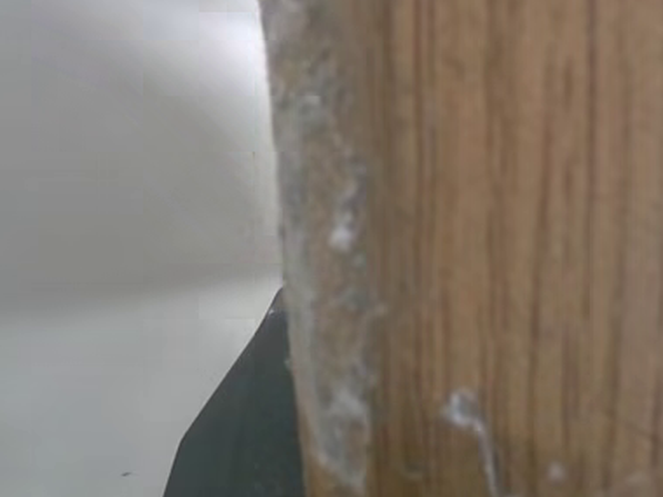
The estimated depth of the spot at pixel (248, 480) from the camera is 6.4 cm.
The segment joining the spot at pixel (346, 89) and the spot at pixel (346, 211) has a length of 0.9 cm.
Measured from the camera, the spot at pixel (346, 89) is 5.2 cm away.
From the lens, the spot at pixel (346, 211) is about 5.4 cm away.
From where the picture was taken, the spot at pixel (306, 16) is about 5.1 cm away.
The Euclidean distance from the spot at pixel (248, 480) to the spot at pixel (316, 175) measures 2.9 cm.
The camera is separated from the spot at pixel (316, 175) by 5.4 cm.
